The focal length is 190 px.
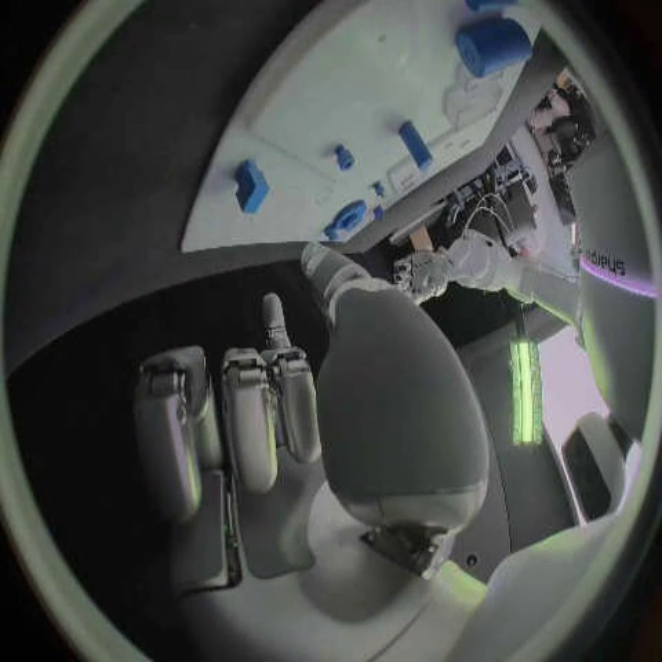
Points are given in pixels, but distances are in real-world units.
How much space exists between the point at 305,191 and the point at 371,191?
0.141 meters

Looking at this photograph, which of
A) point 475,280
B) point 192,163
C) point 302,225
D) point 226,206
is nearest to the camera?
point 192,163

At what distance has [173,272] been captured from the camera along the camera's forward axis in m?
0.160

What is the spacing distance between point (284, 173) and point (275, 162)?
1.8 cm

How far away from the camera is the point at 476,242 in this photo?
32.6 centimetres

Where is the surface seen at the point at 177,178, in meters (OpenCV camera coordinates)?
(-0.098, -0.080, 0.083)

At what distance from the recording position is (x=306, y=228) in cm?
26.5

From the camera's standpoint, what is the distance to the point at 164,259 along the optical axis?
135 mm

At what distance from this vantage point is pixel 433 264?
0.367m

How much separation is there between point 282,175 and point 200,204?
2.74 inches

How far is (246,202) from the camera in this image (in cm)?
10.8

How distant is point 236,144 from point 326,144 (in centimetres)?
6.8

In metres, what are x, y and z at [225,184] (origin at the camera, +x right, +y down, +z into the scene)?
(-0.075, -0.087, 0.110)

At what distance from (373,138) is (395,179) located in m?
0.134

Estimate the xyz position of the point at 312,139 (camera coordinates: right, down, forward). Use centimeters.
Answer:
(-1.0, -11.0, 10.7)

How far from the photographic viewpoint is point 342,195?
228 mm

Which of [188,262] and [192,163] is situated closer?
[192,163]

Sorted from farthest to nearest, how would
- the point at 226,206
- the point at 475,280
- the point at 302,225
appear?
the point at 475,280 → the point at 302,225 → the point at 226,206

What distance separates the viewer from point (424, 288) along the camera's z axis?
1.232ft

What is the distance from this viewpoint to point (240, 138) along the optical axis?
0.278 feet

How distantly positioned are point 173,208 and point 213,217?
3.7cm

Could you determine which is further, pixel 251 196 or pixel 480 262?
pixel 480 262

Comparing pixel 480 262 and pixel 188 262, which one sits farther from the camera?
pixel 480 262
